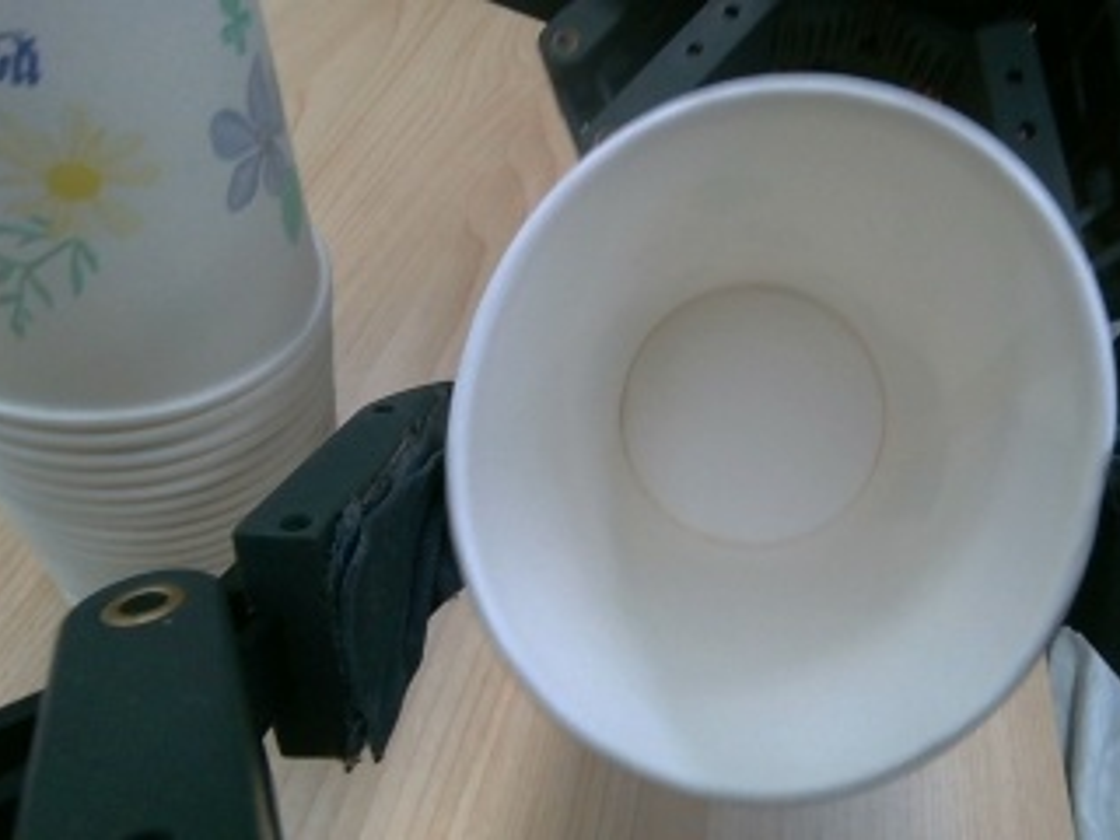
Quick one: is the white paper cup at (x=782, y=411) under 10 centimetres wide?
a: Yes
b: No
a
Along the viewing direction, how far away is the white paper cup at (x=782, y=411)?
a: 12.7 centimetres
b: 5.8 centimetres
c: 61.1 centimetres
d: 27.8 centimetres
a
